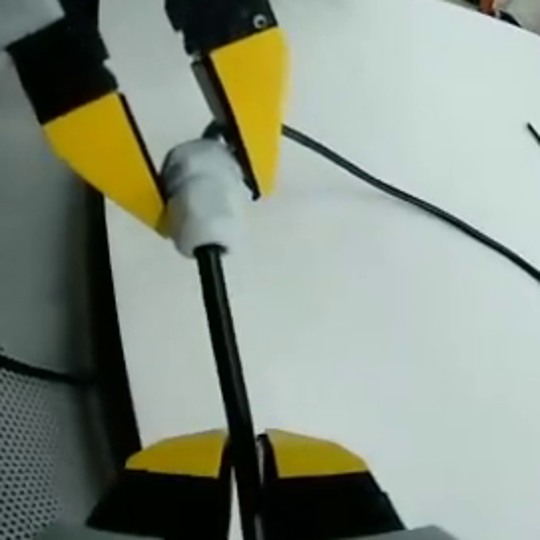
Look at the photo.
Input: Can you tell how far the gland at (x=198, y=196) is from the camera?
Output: Measured from the camera, the gland at (x=198, y=196) is 10.7 cm away.
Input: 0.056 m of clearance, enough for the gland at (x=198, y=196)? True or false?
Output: True
